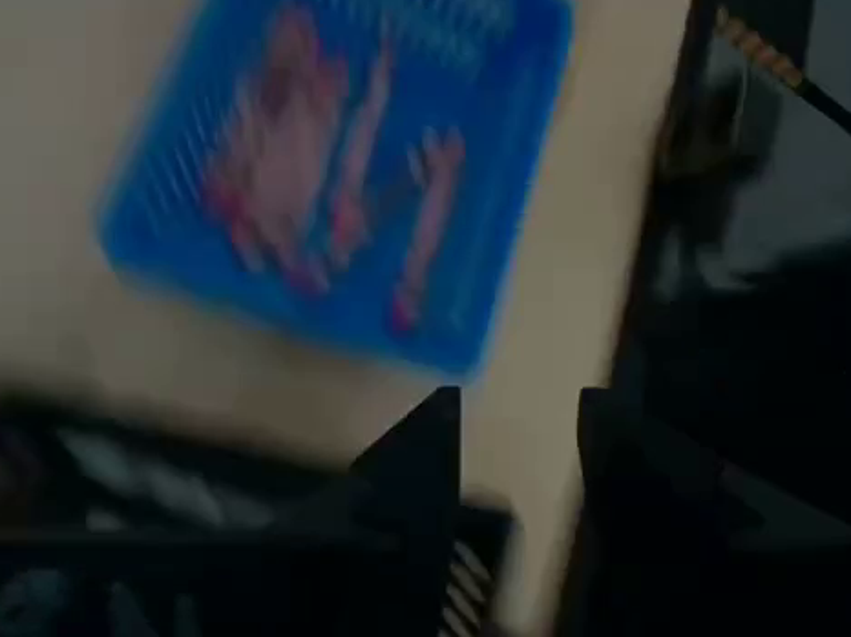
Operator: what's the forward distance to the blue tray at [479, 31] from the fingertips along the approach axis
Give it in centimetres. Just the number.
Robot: 16.9
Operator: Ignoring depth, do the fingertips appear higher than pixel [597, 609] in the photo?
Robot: yes
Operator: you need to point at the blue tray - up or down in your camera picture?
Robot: up
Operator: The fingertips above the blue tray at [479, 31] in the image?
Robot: no
